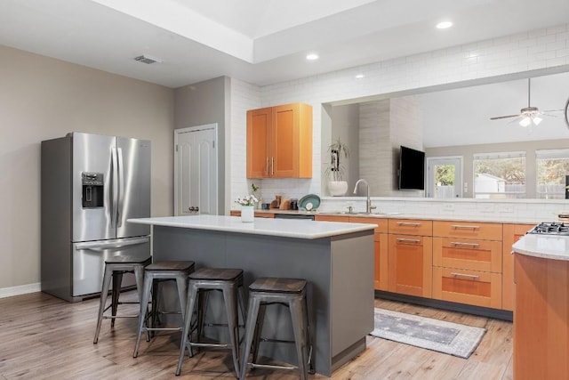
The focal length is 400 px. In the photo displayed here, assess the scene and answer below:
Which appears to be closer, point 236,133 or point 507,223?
point 507,223

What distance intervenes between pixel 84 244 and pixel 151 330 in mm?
1730

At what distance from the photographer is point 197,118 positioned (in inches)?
223

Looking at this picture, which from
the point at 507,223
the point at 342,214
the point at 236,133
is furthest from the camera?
the point at 236,133

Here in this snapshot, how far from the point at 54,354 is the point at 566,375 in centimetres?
309

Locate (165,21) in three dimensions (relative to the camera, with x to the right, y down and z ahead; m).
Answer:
(-1.13, -1.59, 3.80)

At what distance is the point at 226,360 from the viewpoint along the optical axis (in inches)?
108

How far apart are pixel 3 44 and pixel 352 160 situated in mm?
4949

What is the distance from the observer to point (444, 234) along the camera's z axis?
382 cm

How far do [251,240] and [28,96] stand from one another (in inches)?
133

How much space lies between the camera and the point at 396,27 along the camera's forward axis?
370 centimetres

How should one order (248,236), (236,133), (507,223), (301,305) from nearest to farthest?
(301,305), (248,236), (507,223), (236,133)

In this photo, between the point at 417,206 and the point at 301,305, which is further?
the point at 417,206

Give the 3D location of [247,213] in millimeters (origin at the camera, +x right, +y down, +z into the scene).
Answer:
(-294, 184, 3195)

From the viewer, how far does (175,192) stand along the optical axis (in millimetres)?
5934

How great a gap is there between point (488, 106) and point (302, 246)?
7542 millimetres

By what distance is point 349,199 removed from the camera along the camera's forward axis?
499 centimetres

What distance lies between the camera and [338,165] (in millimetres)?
5594

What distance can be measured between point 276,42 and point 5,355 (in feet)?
12.4

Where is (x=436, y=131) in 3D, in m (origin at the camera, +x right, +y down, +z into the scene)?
(3.71, -1.44, 9.83)

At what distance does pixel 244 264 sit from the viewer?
2945mm

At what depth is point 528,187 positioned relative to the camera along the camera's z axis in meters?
9.25

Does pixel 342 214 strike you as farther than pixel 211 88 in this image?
No
